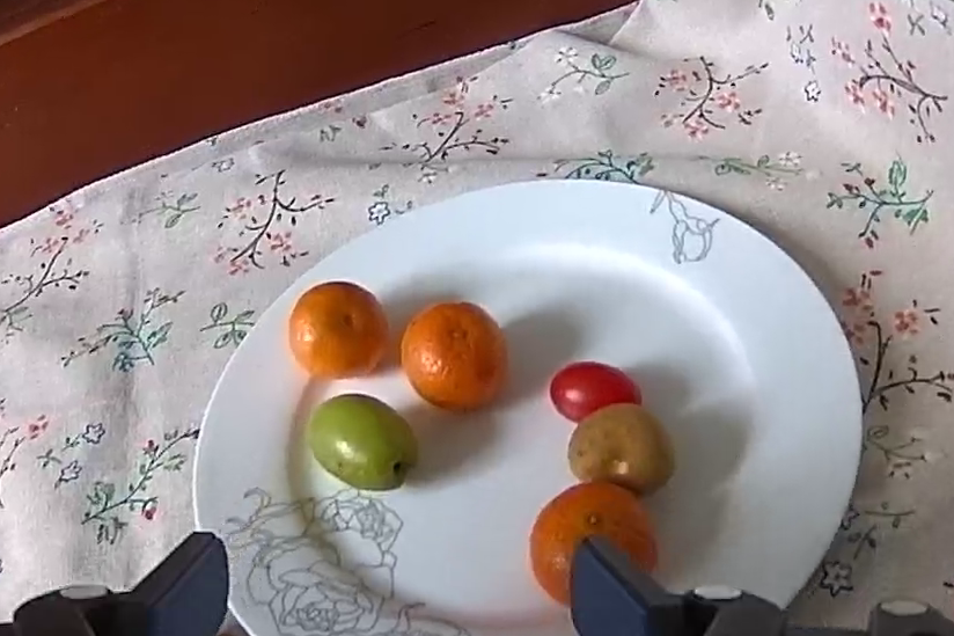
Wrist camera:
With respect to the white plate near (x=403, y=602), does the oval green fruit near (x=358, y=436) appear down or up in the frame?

up

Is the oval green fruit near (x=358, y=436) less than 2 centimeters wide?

No

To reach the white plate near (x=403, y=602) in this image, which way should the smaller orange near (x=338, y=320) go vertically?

down

